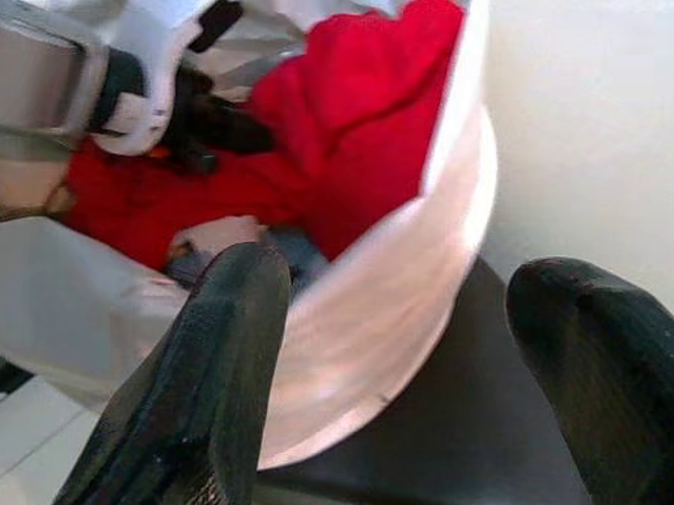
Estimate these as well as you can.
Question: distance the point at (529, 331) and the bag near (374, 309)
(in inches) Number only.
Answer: 7.4

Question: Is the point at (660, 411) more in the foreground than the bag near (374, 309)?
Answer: yes

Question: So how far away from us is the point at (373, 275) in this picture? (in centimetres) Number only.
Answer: 25.1

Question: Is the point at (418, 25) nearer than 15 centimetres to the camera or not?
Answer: no

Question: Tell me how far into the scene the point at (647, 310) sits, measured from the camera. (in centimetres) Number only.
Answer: 6.9

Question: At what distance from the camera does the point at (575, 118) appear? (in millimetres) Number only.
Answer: 422

